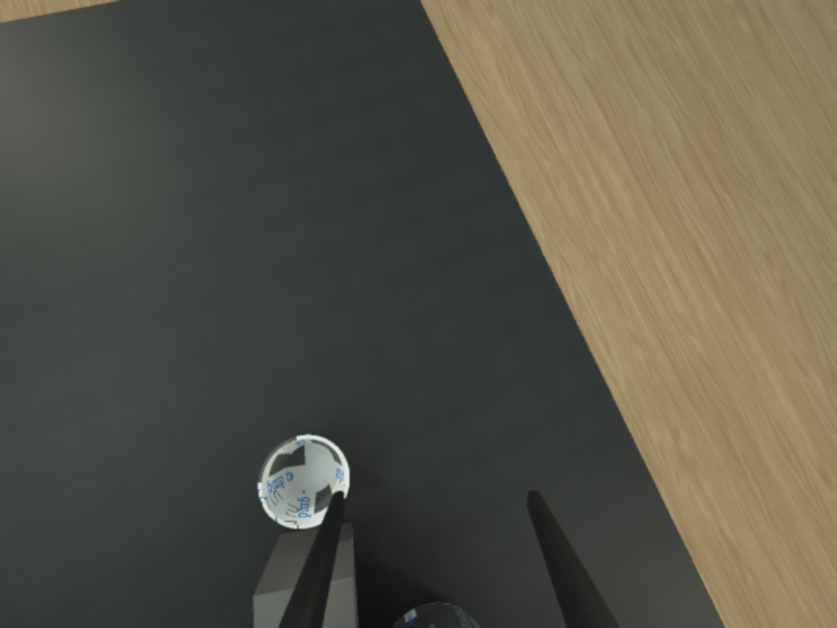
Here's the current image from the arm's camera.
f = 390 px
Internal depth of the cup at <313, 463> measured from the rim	34 mm
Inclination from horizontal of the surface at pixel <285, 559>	90°
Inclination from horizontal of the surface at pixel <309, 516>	79°
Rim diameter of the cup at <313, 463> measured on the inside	46 mm
